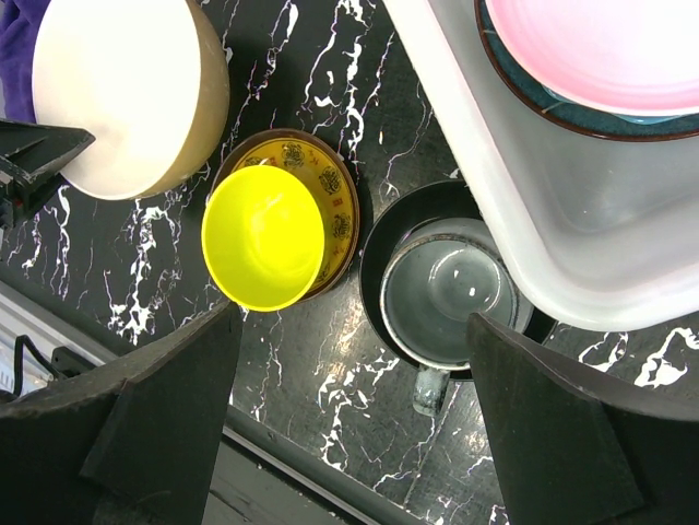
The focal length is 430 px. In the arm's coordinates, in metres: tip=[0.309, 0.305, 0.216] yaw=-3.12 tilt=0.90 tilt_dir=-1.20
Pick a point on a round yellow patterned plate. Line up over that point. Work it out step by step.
Round yellow patterned plate: at (292, 150)
Going straight down, the gripper lands at: (453, 281)
Gap right in the image: about -0.135 m
Gap up in the image: about 0.110 m
Image right, in the arm's axes = (cos(yaw), sin(yaw)) = (cos(-3.12), sin(-3.12)) = (-1.000, -0.022)
Image up, in the arm's axes = (-sin(yaw), cos(yaw)) = (0.022, -1.000)
Move = gap right * image right + gap up * image up = -0.135 * (-1.000, -0.022) + 0.110 * (0.022, -1.000) = (0.137, -0.107) m
Target = tip + move = (0.309, 0.305) + (0.137, -0.107) = (0.446, 0.198) m
Distance to move = sqrt(0.137^2 + (-0.107)^2) = 0.174 m
Lined up before the move (within 0.02 m)? 0.174 >= 0.02, so no
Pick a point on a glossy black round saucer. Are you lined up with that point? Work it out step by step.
Glossy black round saucer: at (448, 199)
Going straight down, the gripper lands at: (453, 281)
Gap right in the image: about -0.001 m
Gap up in the image: about 0.060 m
Image right, in the arm's axes = (cos(yaw), sin(yaw)) = (cos(-3.12), sin(-3.12)) = (-1.000, -0.022)
Image up, in the arm's axes = (-sin(yaw), cos(yaw)) = (0.022, -1.000)
Move = gap right * image right + gap up * image up = -0.001 * (-1.000, -0.022) + 0.060 * (0.022, -1.000) = (0.002, -0.060) m
Target = tip + move = (0.309, 0.305) + (0.002, -0.060) = (0.311, 0.245) m
Distance to move = sqrt(0.002^2 + (-0.060)^2) = 0.060 m
Lined up (within 0.02 m)? 0.060 >= 0.02, so no
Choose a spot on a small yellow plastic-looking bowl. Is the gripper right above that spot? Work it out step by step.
Small yellow plastic-looking bowl: at (263, 235)
Going straight down, the gripper lands at: (453, 281)
Gap right in the image: about -0.163 m
Gap up in the image: about 0.038 m
Image right, in the arm's axes = (cos(yaw), sin(yaw)) = (cos(-3.12), sin(-3.12)) = (-1.000, -0.022)
Image up, in the arm's axes = (-sin(yaw), cos(yaw)) = (0.022, -1.000)
Move = gap right * image right + gap up * image up = -0.163 * (-1.000, -0.022) + 0.038 * (0.022, -1.000) = (0.164, -0.034) m
Target = tip + move = (0.309, 0.305) + (0.164, -0.034) = (0.473, 0.271) m
Distance to move = sqrt(0.164^2 + (-0.034)^2) = 0.167 m
Lined up (within 0.02 m)? 0.167 >= 0.02, so no
